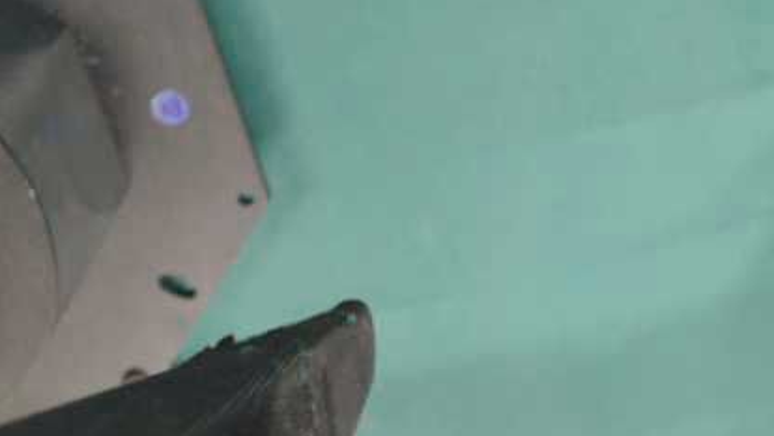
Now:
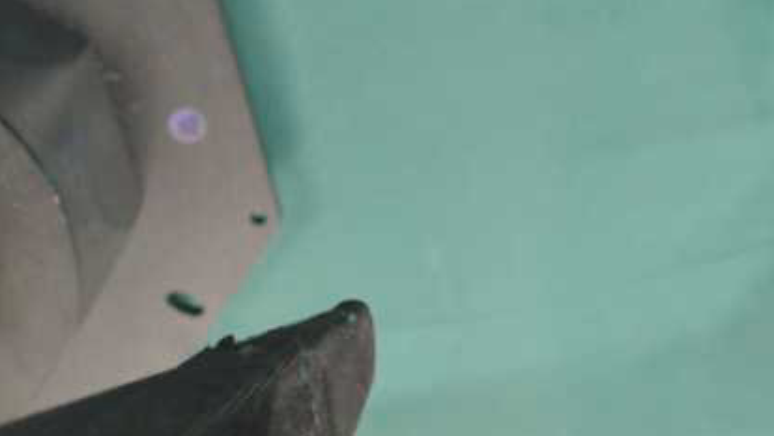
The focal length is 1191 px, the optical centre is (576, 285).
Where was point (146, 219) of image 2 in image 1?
[135, 204]
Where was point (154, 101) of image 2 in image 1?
[137, 85]
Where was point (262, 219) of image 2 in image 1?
[250, 200]
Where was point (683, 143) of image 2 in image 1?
[676, 112]
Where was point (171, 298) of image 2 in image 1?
[161, 281]
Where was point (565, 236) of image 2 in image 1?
[560, 211]
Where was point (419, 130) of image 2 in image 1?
[406, 106]
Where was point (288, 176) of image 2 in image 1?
[276, 157]
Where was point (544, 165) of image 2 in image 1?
[535, 139]
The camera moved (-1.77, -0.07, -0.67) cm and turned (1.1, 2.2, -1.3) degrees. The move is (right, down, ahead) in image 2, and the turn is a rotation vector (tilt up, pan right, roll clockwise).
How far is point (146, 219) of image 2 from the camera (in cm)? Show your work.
Match in image 1: (135, 204)
Lens distortion: small
With the camera's turn undone = (135, 204) rotated by (-1.1, -2.2, 1.3) degrees = (85, 215)
Disparity in x = 85 - 146 = -61 px
Pixels from centre = 85 - 576 = -491 px
Depth = (focal length × move right - pixels from centre × move ahead) / disparity = (1191 × (-1.77) - (-491) × (-0.67)) / (-61) = (-2108.07 - 328.97) / (-61) = -2437.04 / (-61) = 40.0 cm
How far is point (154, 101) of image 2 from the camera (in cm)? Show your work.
Match in image 1: (137, 85)
Lens distortion: small
With the camera's turn undone = (137, 85) rotated by (-1.1, -2.2, 1.3) degrees = (90, 95)
Disparity in x = 90 - 154 = -64 px
Pixels from centre = 90 - 576 = -486 px
Depth = (focal length × move right - pixels from centre × move ahead) / disparity = (1191 × (-1.77) - (-486) × (-0.67)) / (-64) = (-2108.07 - 325.62) / (-64) = -2433.69 / (-64) = 38.0 cm
